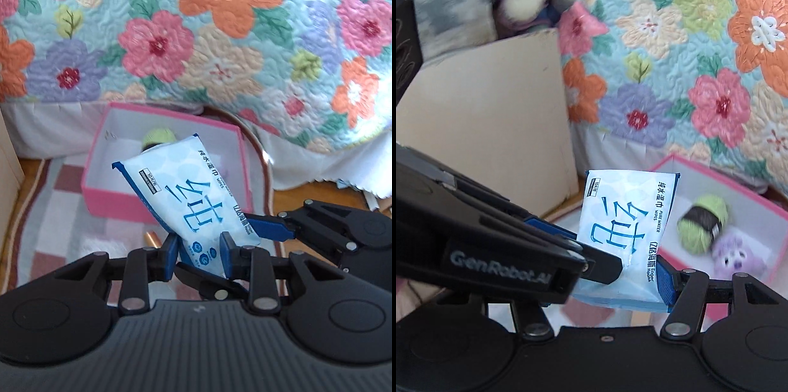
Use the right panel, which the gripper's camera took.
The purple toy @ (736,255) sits 35.2 cm from the camera.
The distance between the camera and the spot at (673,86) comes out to 41.7 cm.
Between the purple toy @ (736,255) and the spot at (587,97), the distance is 42.4 cm.
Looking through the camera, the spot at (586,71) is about 44.5 cm away.
